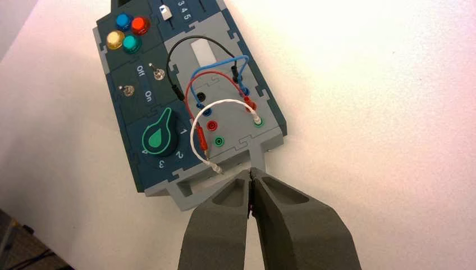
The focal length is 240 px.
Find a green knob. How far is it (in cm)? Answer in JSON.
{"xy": [159, 135], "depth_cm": 31.2}
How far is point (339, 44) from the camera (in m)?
0.383
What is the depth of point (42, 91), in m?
0.525
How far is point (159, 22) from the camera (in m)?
0.379
